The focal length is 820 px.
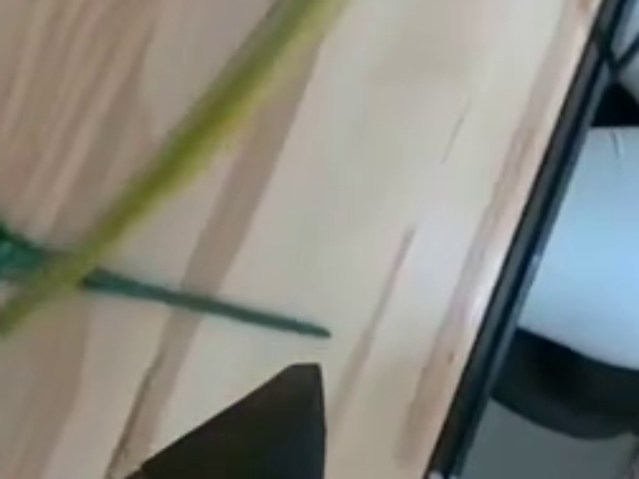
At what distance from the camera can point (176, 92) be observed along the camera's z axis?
0.942 feet

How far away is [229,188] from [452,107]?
10.7cm

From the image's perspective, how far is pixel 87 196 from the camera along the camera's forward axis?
10.92 inches

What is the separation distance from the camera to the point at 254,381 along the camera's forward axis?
31.9 cm

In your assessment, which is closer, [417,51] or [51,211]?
[51,211]

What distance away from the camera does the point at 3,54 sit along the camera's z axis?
259 mm

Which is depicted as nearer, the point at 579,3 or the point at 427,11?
the point at 427,11

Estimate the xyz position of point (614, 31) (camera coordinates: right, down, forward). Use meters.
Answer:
(0.144, -0.101, 0.387)

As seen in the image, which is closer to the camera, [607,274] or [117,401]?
[117,401]

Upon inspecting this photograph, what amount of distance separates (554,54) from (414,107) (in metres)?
0.083

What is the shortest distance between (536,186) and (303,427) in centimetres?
31.0

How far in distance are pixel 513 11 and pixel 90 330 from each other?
0.220m

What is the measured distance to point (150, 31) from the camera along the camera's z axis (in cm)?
28.0

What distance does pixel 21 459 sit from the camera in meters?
0.279

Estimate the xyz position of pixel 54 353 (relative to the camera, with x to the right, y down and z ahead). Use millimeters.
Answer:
(-85, 38, 279)

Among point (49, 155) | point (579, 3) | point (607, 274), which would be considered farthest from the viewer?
point (607, 274)

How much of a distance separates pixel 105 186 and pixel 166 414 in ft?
0.278

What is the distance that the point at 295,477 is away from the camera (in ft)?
0.287

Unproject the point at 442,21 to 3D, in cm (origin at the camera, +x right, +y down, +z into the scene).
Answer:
(5.2, -9.0, 33.8)

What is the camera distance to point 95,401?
0.288 meters

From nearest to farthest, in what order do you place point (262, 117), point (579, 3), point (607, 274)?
point (262, 117) → point (579, 3) → point (607, 274)

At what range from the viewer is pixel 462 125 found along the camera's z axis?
1.154 ft

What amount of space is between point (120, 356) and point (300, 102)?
112 mm
